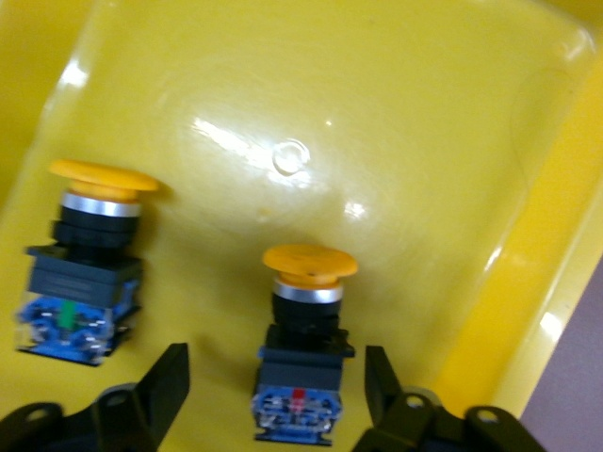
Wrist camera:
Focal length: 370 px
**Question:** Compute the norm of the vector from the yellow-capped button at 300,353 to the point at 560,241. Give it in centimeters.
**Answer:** 11.9

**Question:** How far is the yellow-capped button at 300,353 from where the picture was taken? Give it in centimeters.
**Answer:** 14.3

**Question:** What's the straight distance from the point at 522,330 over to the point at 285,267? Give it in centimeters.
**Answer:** 10.4

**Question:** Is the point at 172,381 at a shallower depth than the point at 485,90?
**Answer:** Yep.

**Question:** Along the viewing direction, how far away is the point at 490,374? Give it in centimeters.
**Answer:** 15.7

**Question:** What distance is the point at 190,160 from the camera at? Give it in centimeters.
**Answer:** 16.5

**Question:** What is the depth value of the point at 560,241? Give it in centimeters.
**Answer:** 15.4

